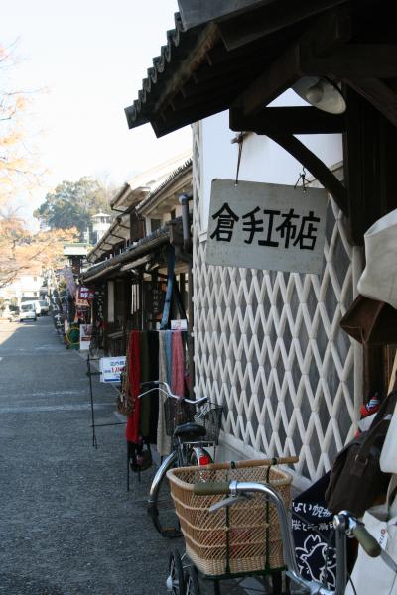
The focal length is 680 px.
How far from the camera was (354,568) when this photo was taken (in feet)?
9.49

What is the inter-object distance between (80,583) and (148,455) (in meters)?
2.72

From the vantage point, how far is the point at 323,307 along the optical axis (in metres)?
4.91

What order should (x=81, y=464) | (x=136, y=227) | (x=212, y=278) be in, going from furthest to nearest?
(x=136, y=227) > (x=81, y=464) > (x=212, y=278)

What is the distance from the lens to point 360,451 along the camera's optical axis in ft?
10.2

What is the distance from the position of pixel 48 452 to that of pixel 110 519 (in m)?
3.45

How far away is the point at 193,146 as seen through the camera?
879 cm

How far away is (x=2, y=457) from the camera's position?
9.69 metres

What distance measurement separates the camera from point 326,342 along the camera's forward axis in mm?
5000

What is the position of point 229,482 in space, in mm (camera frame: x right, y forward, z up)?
(147, 3201, -870)

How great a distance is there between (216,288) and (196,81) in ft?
13.4

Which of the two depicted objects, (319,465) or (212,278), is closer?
(319,465)

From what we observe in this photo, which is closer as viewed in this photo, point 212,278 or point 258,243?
point 258,243

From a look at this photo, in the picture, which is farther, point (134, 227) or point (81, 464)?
point (134, 227)

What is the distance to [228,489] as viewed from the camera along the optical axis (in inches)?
125

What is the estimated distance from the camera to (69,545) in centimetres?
613

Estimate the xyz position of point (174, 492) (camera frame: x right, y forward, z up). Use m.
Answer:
(-0.14, 3.90, -1.12)

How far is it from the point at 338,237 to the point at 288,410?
1.66 meters

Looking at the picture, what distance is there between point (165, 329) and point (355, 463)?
226 inches

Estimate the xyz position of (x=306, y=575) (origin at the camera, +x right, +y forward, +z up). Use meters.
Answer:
(0.65, 4.08, -1.67)

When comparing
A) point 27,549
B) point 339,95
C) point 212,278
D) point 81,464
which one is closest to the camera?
point 339,95

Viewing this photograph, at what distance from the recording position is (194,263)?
844 centimetres

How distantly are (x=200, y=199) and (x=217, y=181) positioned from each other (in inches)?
154
